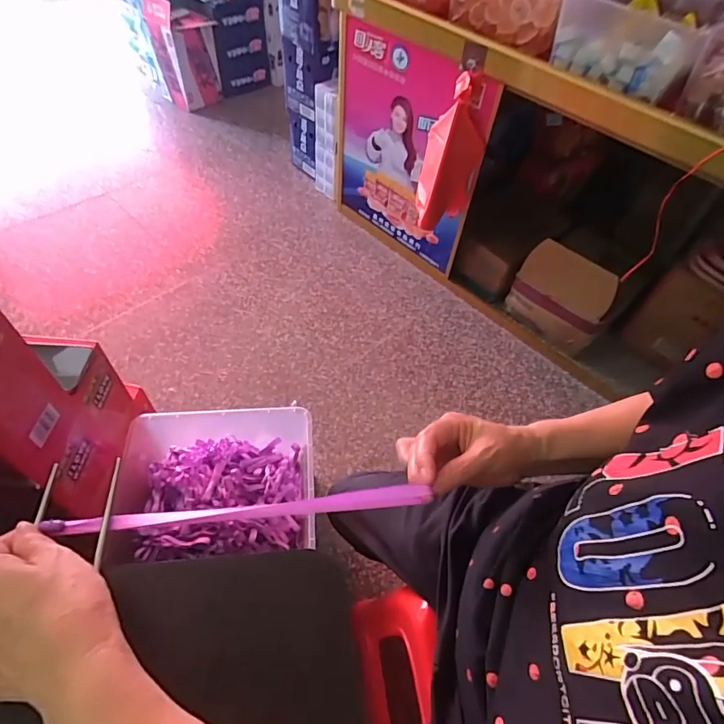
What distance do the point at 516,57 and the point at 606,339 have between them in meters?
0.958

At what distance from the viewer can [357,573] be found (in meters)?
1.038

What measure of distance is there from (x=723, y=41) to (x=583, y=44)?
0.909ft

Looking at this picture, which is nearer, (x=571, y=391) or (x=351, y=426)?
(x=351, y=426)

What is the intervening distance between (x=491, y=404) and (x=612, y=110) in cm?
81.2

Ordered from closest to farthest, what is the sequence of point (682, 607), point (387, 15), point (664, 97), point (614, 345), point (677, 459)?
1. point (682, 607)
2. point (677, 459)
3. point (664, 97)
4. point (387, 15)
5. point (614, 345)

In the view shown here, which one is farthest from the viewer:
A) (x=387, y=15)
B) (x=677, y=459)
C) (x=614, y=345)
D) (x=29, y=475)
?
(x=614, y=345)

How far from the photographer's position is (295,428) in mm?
837

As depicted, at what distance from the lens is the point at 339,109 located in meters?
1.629

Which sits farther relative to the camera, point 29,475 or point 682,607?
point 29,475

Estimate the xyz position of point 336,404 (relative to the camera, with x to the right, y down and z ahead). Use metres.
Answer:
(-0.075, 0.124, 1.315)

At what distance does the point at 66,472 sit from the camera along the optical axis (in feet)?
1.930

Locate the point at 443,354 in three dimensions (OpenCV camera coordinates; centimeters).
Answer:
(26.6, -2.3, 148.7)

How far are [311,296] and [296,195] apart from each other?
669 millimetres

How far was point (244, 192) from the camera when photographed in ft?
6.567

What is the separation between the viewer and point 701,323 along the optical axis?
140.7 cm

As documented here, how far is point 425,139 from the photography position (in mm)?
1455

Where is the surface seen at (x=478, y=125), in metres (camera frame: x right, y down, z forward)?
(0.327, -0.662, 1.276)

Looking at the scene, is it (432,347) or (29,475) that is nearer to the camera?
(29,475)

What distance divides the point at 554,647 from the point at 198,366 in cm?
124.7

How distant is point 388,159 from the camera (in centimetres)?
153.6

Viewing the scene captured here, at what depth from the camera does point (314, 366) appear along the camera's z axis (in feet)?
4.611

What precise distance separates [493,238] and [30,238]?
5.641ft
